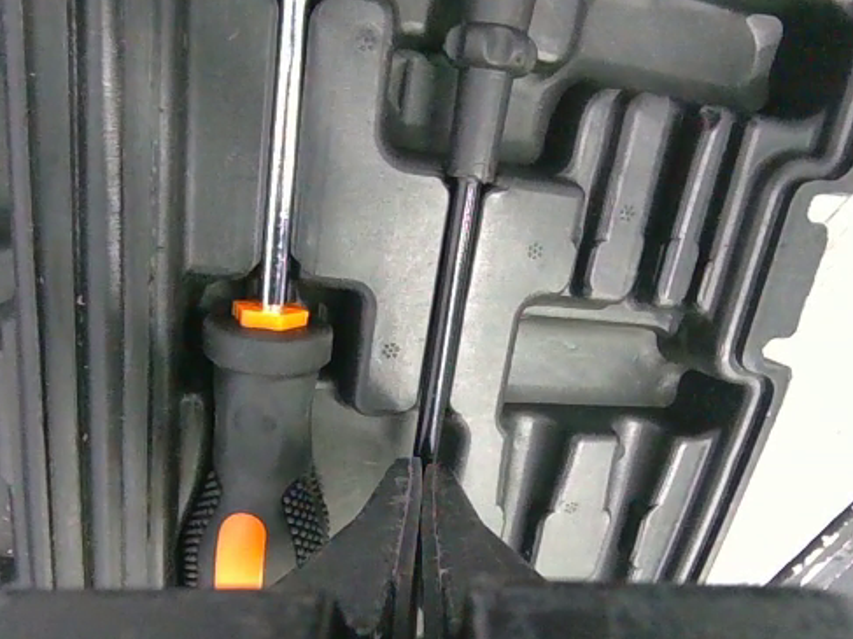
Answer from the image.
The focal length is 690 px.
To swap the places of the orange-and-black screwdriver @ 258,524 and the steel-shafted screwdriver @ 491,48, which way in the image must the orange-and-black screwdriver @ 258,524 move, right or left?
right
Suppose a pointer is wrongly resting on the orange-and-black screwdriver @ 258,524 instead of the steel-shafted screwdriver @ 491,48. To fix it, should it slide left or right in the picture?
right
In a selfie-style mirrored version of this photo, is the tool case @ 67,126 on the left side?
no
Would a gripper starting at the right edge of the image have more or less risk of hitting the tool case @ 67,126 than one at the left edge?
less
